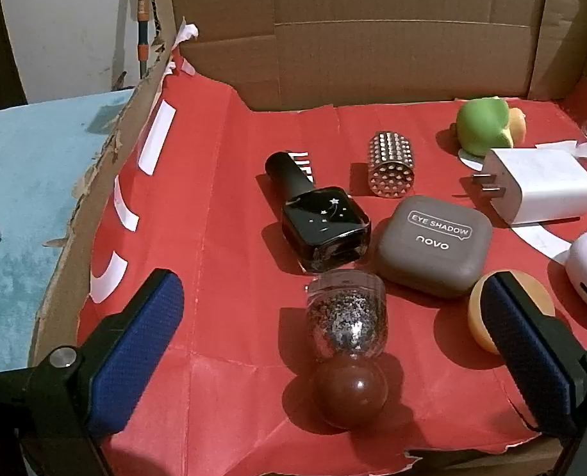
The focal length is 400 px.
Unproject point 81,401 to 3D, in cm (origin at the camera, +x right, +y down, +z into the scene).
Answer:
(-4.3, 3.5, 6.7)

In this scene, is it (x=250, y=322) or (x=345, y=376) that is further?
(x=250, y=322)

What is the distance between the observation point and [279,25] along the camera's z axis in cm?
23.9

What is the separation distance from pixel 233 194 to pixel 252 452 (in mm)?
132

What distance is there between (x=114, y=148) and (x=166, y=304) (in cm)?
7.8

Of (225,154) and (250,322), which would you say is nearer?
(250,322)

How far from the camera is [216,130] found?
0.233 meters

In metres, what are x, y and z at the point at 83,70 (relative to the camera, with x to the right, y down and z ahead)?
(-0.772, -0.558, 1.184)

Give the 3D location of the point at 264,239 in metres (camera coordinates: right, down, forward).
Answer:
(-0.014, 0.001, 0.198)

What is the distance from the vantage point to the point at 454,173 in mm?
226

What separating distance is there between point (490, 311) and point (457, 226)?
0.073 meters

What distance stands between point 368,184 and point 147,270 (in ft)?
0.433

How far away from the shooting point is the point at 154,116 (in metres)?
0.198

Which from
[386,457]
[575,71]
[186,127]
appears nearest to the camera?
[386,457]

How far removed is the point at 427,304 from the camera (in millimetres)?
165

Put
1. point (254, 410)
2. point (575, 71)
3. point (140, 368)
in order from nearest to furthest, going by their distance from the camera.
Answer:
1. point (140, 368)
2. point (254, 410)
3. point (575, 71)

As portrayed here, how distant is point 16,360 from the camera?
5.89 inches

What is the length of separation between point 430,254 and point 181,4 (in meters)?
0.218

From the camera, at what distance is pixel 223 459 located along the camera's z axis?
121mm

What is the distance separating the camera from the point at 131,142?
6.40 inches

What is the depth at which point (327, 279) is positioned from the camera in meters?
0.145

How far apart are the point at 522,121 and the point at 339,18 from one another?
0.470 feet

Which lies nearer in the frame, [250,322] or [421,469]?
[421,469]
